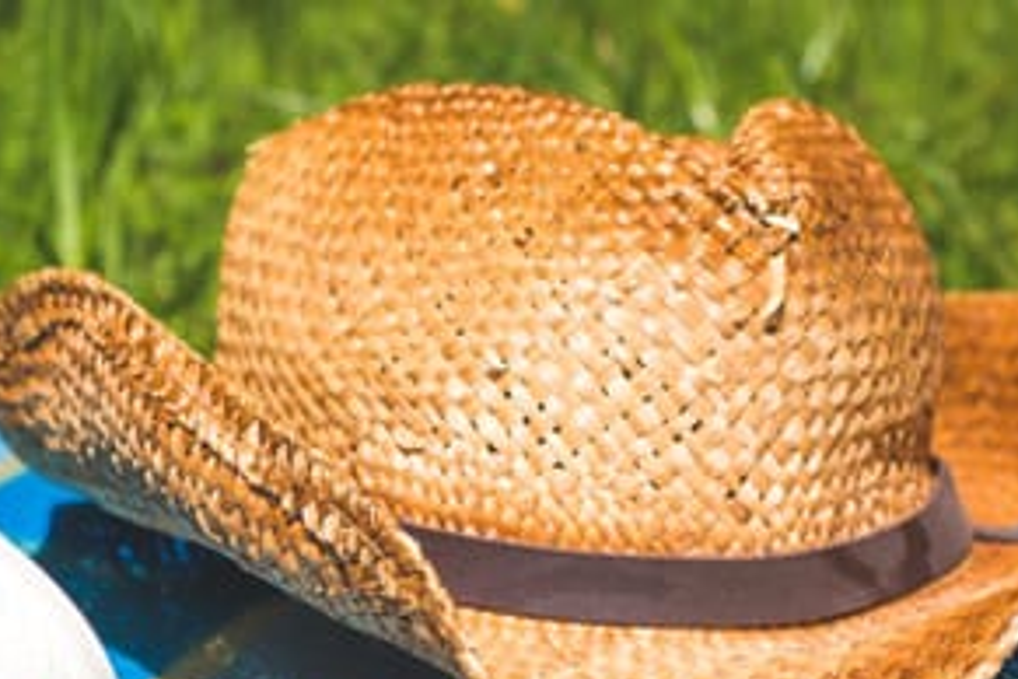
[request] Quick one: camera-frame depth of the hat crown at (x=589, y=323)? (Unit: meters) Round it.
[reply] 1.05
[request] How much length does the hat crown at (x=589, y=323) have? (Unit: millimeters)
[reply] 174
